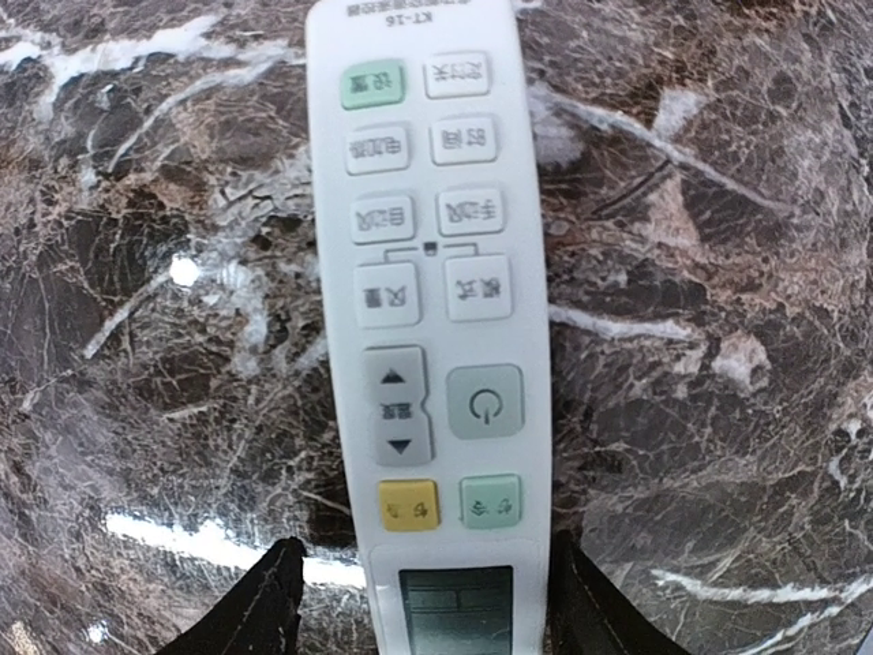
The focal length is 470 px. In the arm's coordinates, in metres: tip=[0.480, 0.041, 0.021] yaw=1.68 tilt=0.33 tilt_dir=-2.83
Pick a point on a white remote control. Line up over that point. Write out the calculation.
White remote control: at (428, 219)
Spot straight below the gripper: (425, 565)
Offset right in the picture ~ 0.002 m
Offset up in the picture ~ 0.071 m
Picture right, in the arm's axes = (cos(yaw), sin(yaw)) = (cos(1.68), sin(1.68)) = (-0.109, 0.994)
Picture up, in the arm's axes = (-sin(yaw), cos(yaw)) = (-0.994, -0.109)
Move = offset right * picture right + offset up * picture up = 0.002 * (-0.109, 0.994) + 0.071 * (-0.994, -0.109) = (-0.071, -0.006) m
Goal = tip + move = (0.480, 0.041) + (-0.071, -0.006) = (0.409, 0.035) m
Length of the move = sqrt((-0.071)**2 + (-0.006)**2) = 0.071 m
Already lined up (within 0.02 m)? 0.071 >= 0.02, so no
